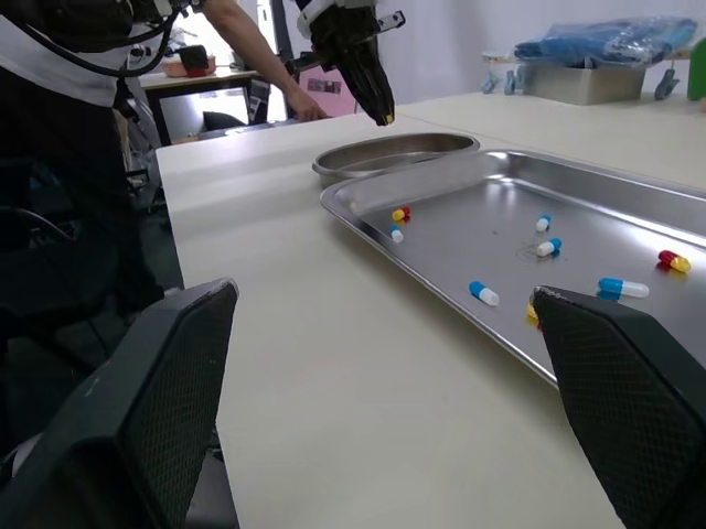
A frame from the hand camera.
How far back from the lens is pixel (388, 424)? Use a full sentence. From the viewpoint of this photo, pixel (388, 424) is 17.0 cm away.
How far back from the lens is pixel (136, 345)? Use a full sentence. From the viewpoint of this photo, pixel (136, 345) is 6.7 cm away.
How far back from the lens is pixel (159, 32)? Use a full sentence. From the viewpoint of this photo, pixel (159, 32) is 38.3 cm away.
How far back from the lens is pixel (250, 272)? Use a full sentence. From the viewpoint of this photo, pixel (250, 272) is 29.6 cm away.
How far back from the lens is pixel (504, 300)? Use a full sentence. From the viewpoint of this photo, pixel (504, 300) is 23.6 cm away.
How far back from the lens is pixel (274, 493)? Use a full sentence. From the viewpoint of this photo, pixel (274, 493) is 14.8 cm away.
